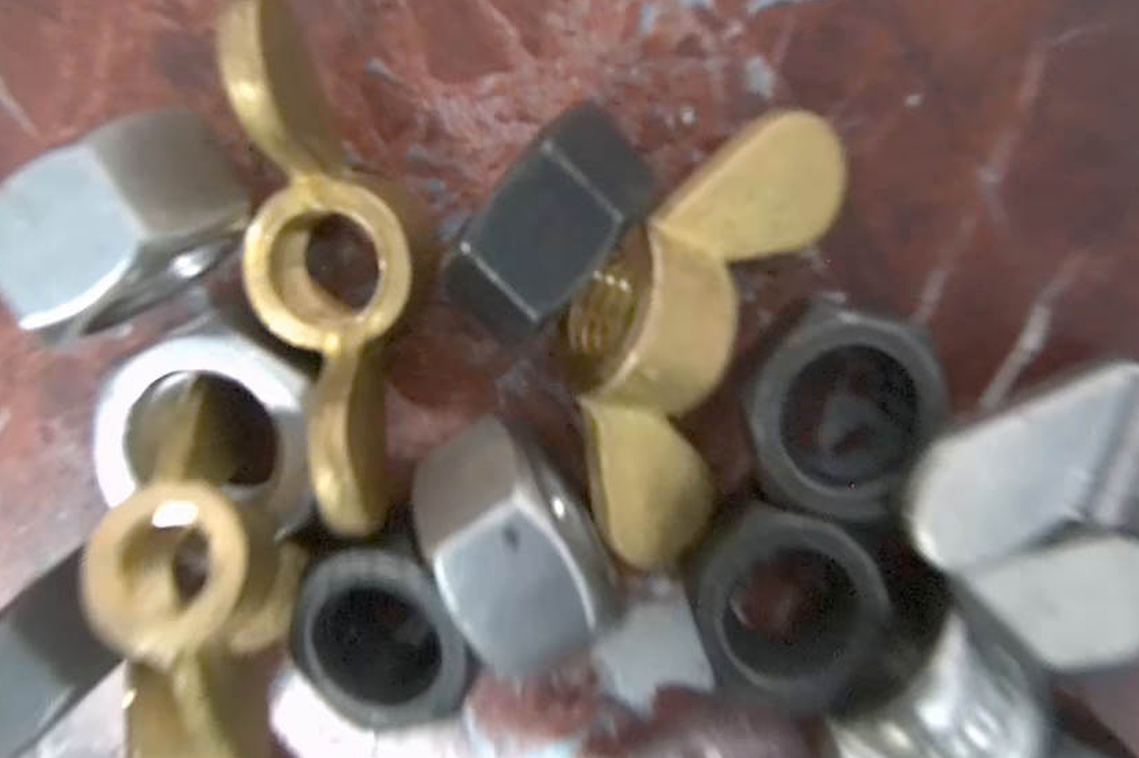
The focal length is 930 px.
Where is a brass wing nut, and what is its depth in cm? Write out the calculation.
Pixel: (274, 88)
Edge pixels: (242, 271), (421, 250)
Size in pixels = √((421 - 242)² + (271 - 250)²) = 180 px
Real size ≈ 1.8 cm
Distance from the camera = focal length · real size / size in pixels = 930 · 1.8 / 180 = 9.3 cm
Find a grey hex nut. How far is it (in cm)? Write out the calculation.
Pixel: (575, 190)
Edge pixels: (499, 182), (600, 269)
Size in pixels = √((600 - 499)² + (269 - 182)²) = 133 px
Real size ≈ 1.2 cm
Distance from the camera = focal length · real size / size in pixels = 930 · 1.2 / 133 = 8.4 cm
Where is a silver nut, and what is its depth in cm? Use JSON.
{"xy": [100, 230], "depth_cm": 8.3}
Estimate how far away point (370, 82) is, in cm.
10.3
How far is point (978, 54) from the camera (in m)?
0.10
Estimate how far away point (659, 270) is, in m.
0.09
